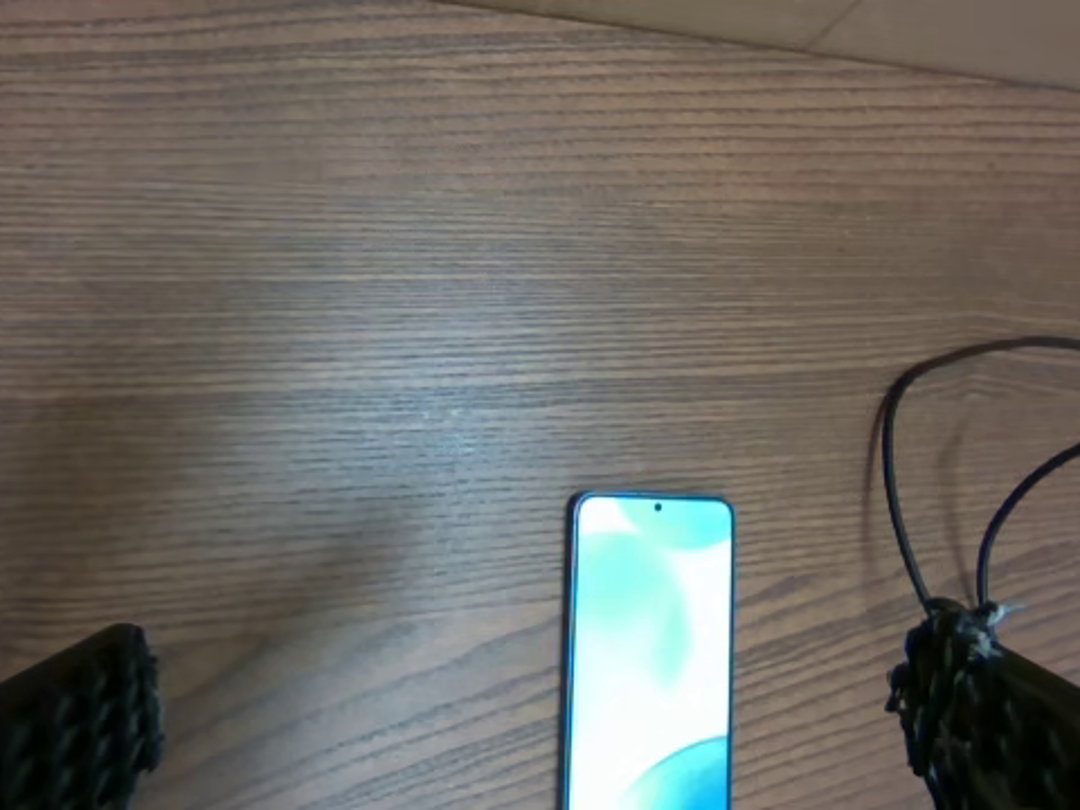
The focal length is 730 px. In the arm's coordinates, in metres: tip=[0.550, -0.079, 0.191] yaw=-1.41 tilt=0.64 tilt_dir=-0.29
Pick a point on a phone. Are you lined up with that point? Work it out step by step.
Phone: at (653, 541)
Spot straight below the gripper: (346, 545)
Error right in the image ≈ 0.126 m
Error up in the image ≈ 0.002 m
Image right, in the arm's axes = (cos(yaw), sin(yaw)) = (cos(-1.41), sin(-1.41)) = (0.160, -0.987)
Image up, in the arm's axes = (-sin(yaw), cos(yaw)) = (0.987, 0.160)
Move = error right * image right + error up * image up = 0.126 * (0.160, -0.987) + 0.002 * (0.987, 0.160) = (0.022, -0.124) m
Target = tip + move = (0.550, -0.079) + (0.022, -0.124) = (0.572, -0.203) m
Distance to move = sqrt(0.022^2 + (-0.124)^2) = 0.126 m
Lined up (within 0.02 m)? 0.126 >= 0.02, so no
